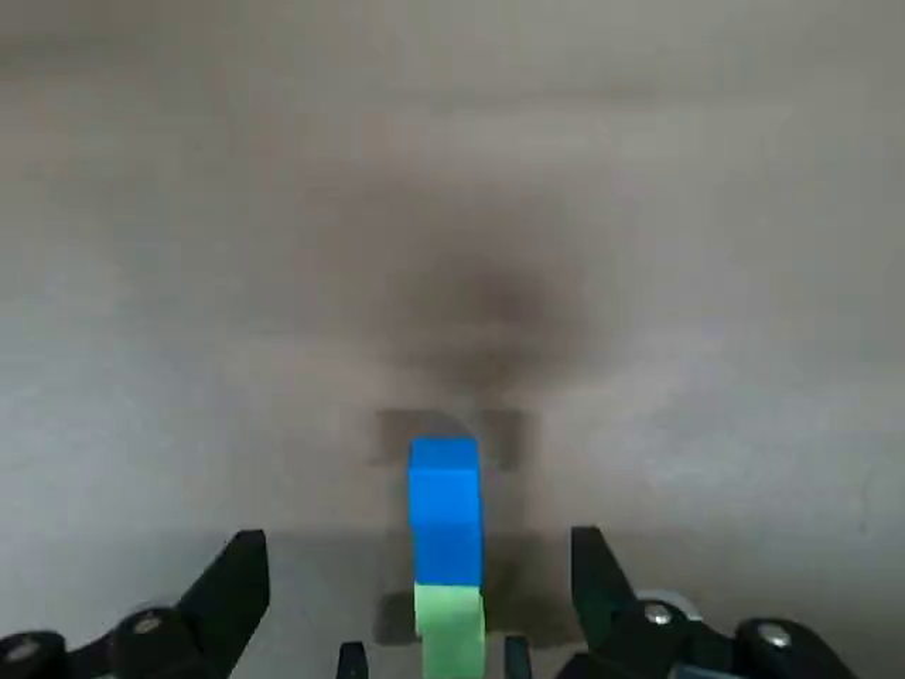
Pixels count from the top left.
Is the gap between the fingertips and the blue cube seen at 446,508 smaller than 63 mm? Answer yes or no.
yes
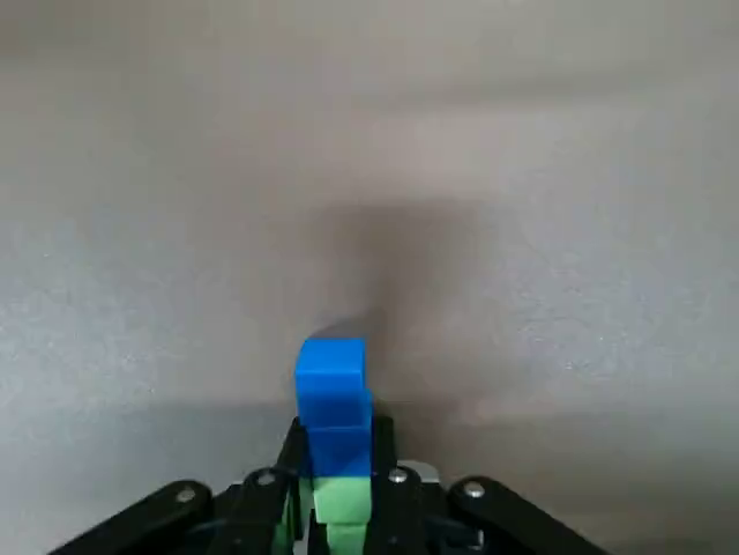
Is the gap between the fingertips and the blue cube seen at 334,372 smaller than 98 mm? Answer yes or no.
yes
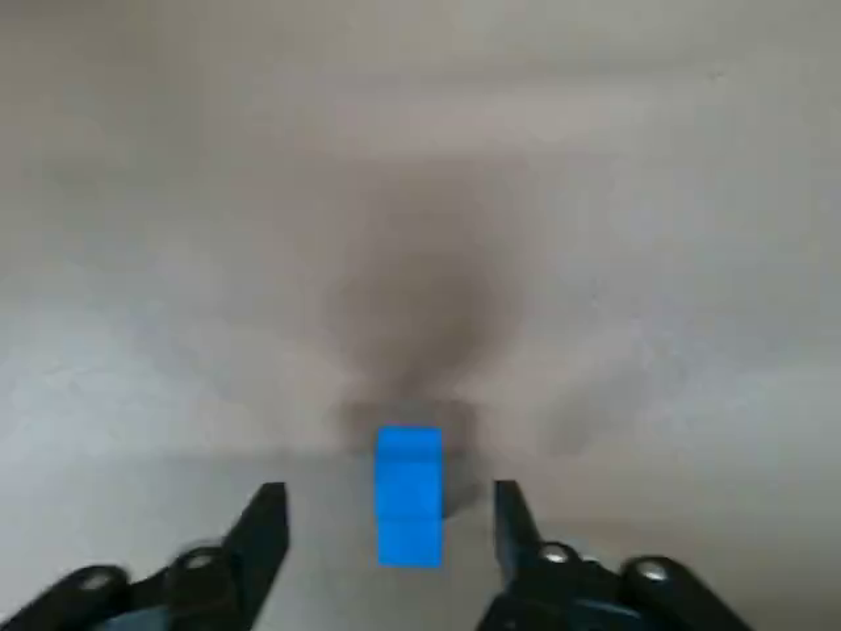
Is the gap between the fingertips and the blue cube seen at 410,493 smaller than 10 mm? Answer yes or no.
no
